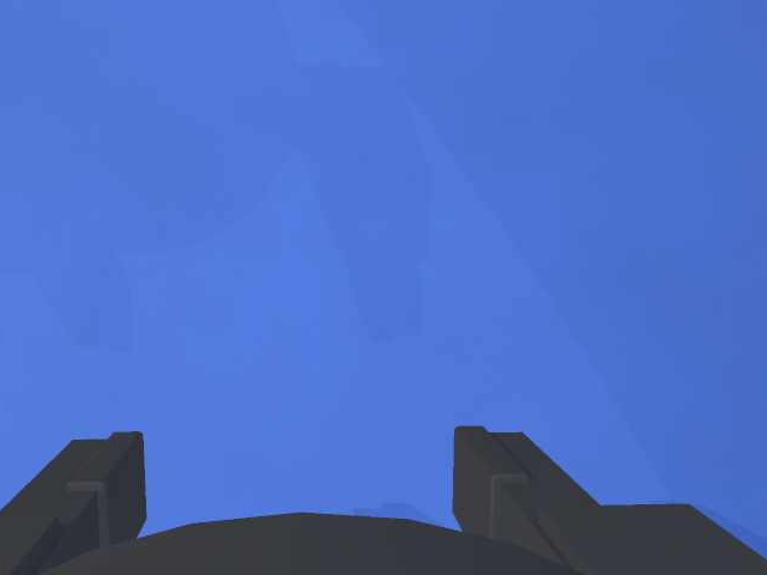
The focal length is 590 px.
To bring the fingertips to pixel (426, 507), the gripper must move 4.0cm right, 3.4cm down and 5.0cm forward.
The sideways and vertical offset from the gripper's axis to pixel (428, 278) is 4.0cm right and 3.9cm up.
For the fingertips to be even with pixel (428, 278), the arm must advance 5.3cm.
